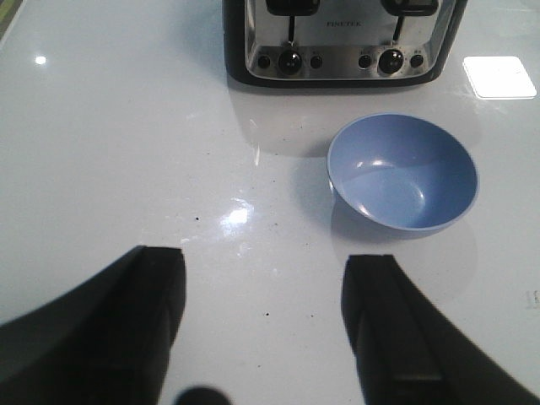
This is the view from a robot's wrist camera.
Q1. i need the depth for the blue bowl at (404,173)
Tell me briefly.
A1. 43.3 cm from the camera.

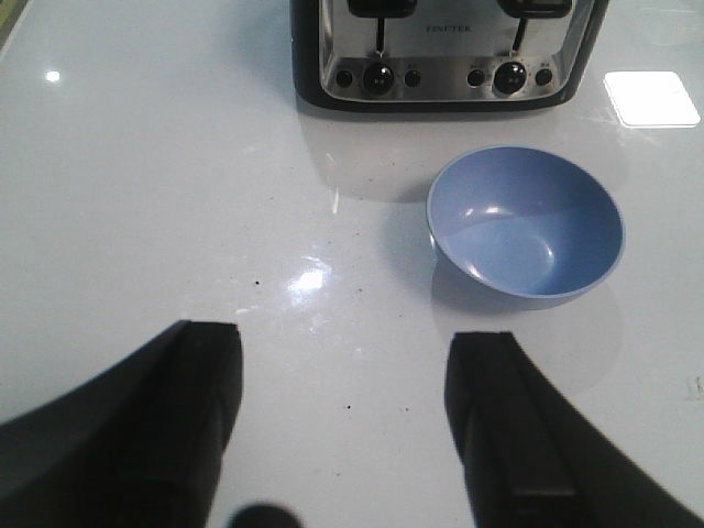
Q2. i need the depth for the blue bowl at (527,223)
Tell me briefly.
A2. 43.3 cm from the camera.

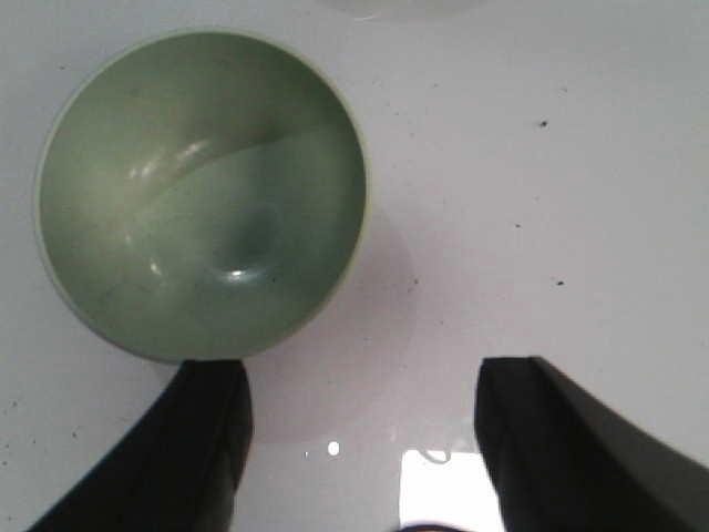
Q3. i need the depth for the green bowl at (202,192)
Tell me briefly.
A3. 28.3 cm from the camera.

